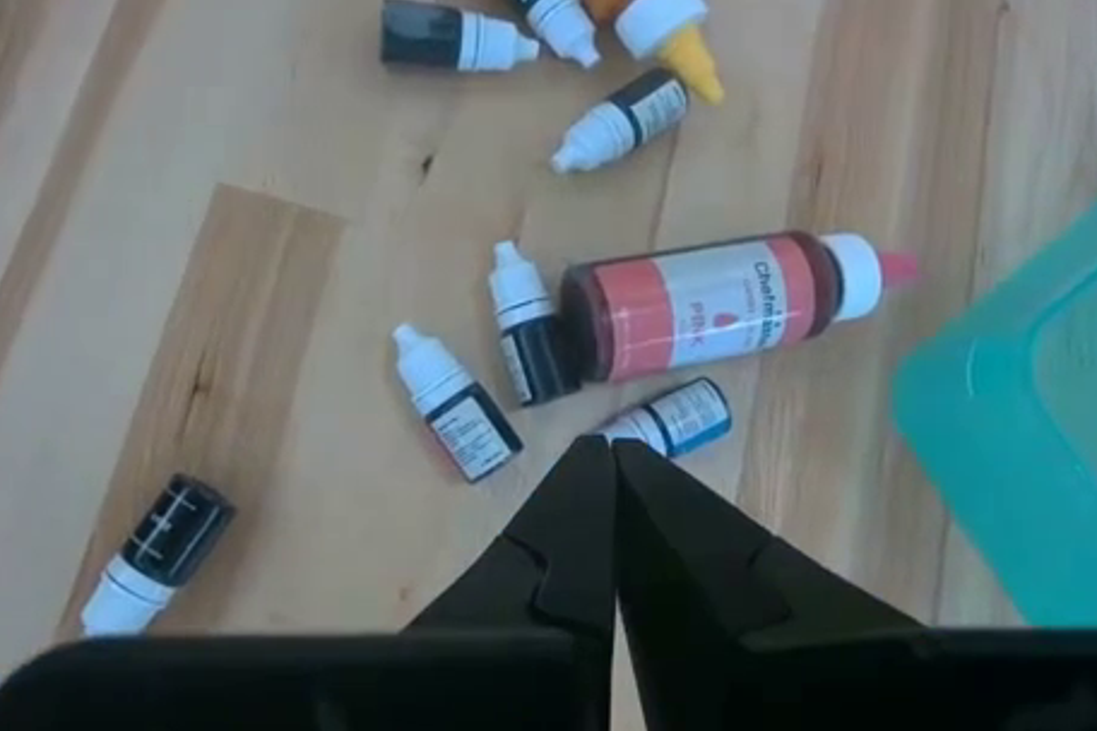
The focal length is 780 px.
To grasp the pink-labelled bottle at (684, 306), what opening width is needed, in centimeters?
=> 3.2 centimeters
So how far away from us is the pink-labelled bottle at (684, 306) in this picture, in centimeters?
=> 21.8 centimeters
